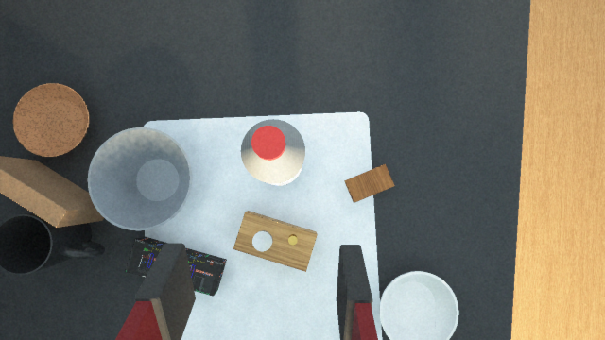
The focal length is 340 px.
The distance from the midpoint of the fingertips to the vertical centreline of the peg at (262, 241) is 5.3 centimetres.
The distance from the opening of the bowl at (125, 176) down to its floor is 5.7 centimetres.
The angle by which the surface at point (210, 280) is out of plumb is 90°.
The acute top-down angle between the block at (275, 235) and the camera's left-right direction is 17°.
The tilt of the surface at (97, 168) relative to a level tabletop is 63°.
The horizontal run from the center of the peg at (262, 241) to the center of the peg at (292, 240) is 4.2 centimetres.
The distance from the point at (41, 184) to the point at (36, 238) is 9.6 centimetres.
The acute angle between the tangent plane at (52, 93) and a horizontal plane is 45°.
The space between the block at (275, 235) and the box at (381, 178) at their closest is 7.1 centimetres.
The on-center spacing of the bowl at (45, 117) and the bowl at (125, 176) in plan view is 16.8 centimetres.
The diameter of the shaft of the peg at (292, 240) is 1.2 centimetres.
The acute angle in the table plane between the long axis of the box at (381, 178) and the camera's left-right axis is 22°.
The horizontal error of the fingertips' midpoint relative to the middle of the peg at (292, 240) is 3.9 centimetres.
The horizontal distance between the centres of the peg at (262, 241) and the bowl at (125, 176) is 18.2 centimetres.
